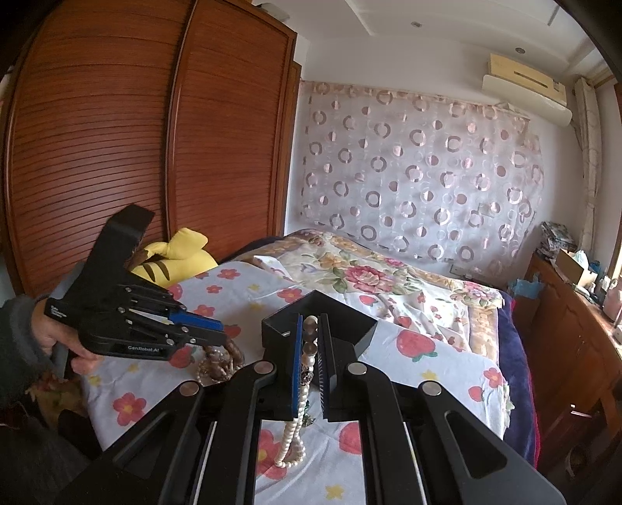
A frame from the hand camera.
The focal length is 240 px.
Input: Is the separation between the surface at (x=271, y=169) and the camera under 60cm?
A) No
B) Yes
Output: A)
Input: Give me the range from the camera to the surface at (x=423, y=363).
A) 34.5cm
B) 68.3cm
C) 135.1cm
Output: A)
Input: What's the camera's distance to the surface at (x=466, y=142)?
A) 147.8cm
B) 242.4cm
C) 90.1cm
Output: A)
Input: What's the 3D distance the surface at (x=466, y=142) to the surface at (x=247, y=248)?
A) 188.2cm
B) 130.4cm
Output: A)
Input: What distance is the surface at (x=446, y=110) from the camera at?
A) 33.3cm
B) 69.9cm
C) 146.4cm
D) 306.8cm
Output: C)
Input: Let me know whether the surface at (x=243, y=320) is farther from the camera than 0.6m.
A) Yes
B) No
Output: B)
